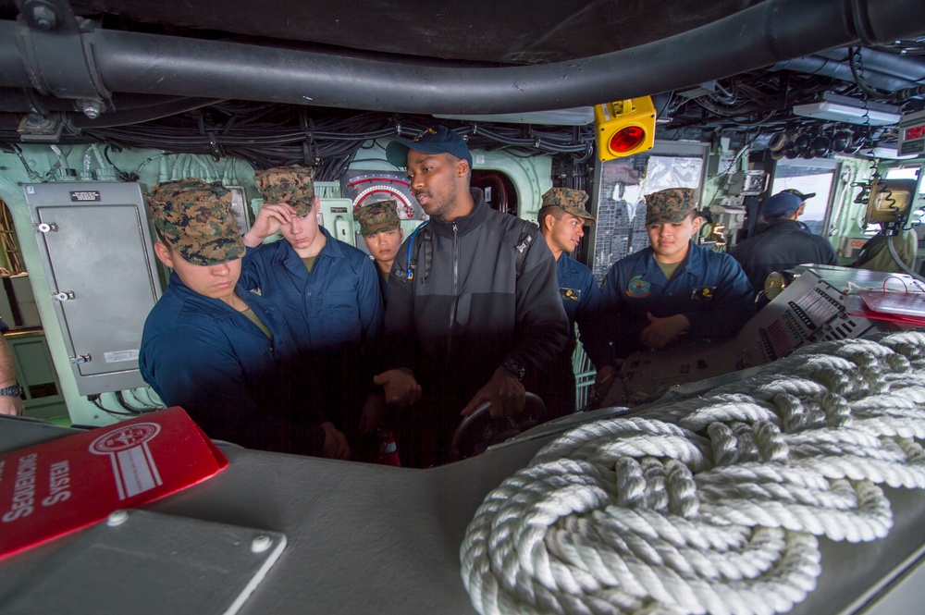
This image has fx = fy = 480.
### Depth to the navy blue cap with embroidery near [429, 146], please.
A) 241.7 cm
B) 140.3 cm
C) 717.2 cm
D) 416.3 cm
B

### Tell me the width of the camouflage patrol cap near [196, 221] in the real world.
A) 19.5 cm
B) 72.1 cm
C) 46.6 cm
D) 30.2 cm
A

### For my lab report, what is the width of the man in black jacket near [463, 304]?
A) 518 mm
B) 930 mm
A

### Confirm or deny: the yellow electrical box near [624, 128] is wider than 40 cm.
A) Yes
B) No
B

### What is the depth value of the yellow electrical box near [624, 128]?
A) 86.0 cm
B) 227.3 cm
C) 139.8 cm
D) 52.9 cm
C

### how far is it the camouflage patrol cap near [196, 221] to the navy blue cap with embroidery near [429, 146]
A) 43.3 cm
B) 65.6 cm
B

